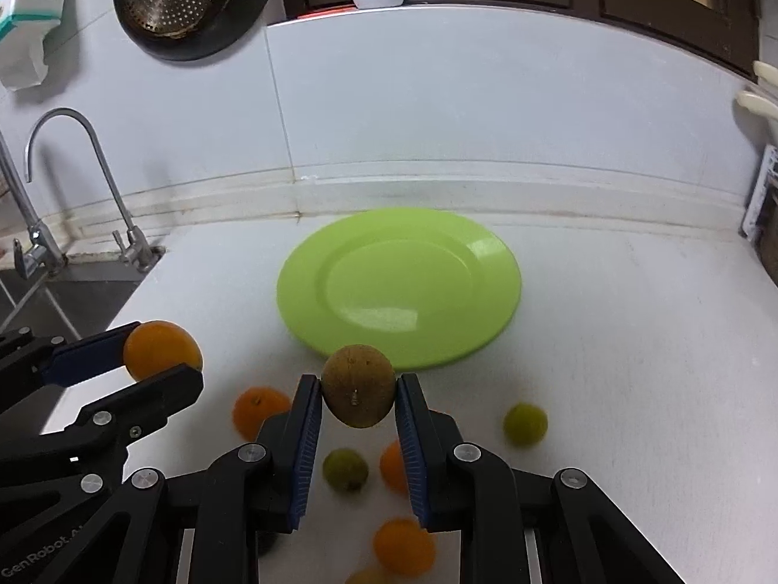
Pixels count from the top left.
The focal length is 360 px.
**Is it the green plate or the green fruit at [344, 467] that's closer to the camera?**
the green fruit

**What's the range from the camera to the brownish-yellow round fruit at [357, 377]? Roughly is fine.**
0.11 m

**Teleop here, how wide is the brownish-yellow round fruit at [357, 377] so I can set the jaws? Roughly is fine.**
0.02 m

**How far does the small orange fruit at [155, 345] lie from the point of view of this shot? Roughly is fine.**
0.13 m

